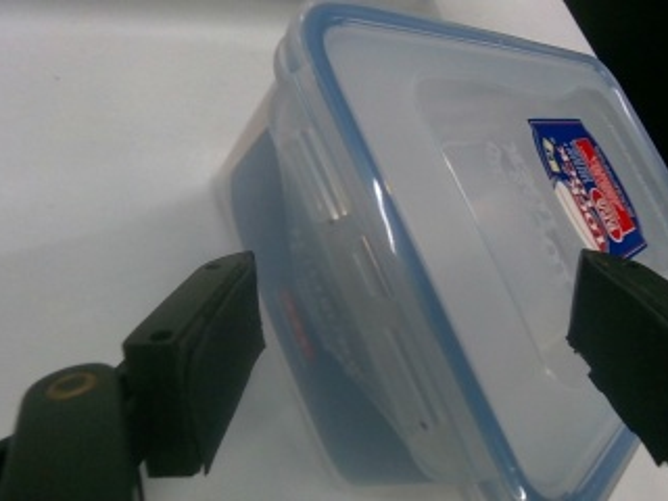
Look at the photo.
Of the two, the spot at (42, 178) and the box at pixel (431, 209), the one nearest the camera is the box at pixel (431, 209).
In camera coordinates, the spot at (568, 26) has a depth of 42 cm.
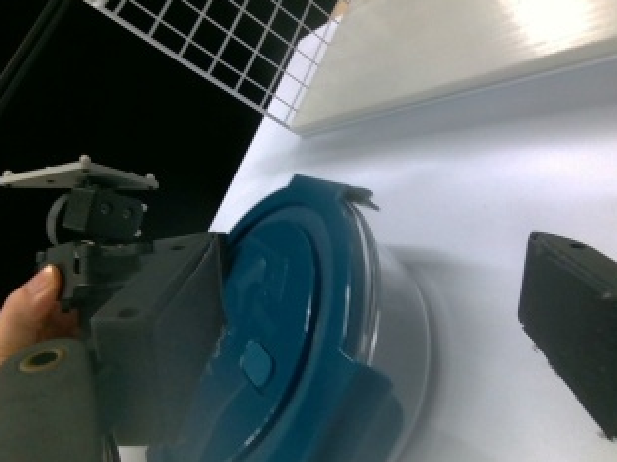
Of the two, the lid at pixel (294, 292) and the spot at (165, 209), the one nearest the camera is the lid at pixel (294, 292).
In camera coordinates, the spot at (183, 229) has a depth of 127 cm.
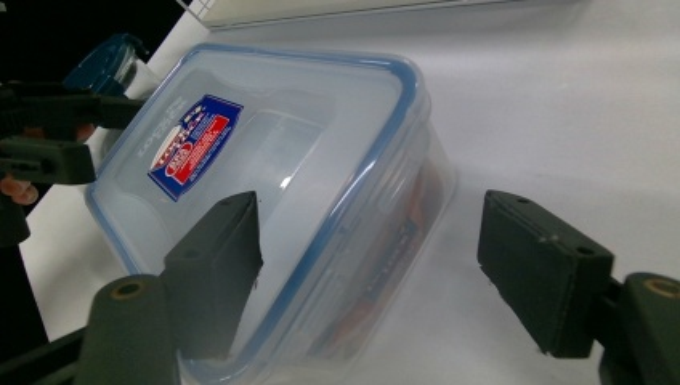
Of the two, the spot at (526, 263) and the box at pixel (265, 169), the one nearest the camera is the spot at (526, 263).
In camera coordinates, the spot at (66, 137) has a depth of 25 cm.
